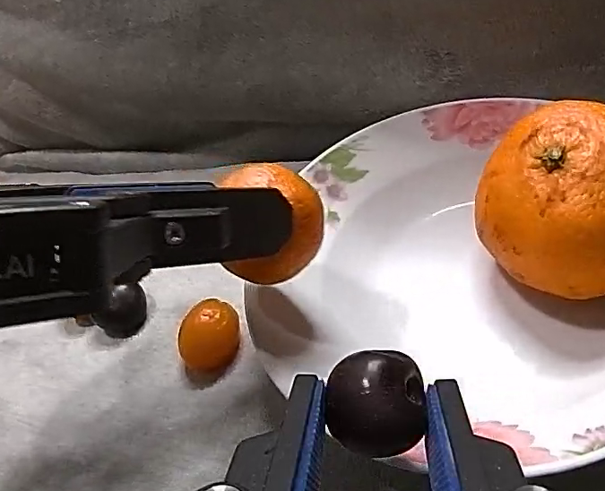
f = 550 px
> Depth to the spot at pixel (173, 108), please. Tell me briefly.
The camera is 30.8 cm from the spot at pixel (173, 108).
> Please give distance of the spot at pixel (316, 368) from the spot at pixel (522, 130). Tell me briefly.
About 10.5 cm apart.
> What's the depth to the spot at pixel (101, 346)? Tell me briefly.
Maybe 24.1 cm.
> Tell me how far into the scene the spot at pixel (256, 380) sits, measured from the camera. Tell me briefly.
20.5 cm from the camera.
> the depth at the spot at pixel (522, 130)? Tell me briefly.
17.5 cm.
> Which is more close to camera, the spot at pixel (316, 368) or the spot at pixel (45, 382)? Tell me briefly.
Looks like the spot at pixel (316, 368).
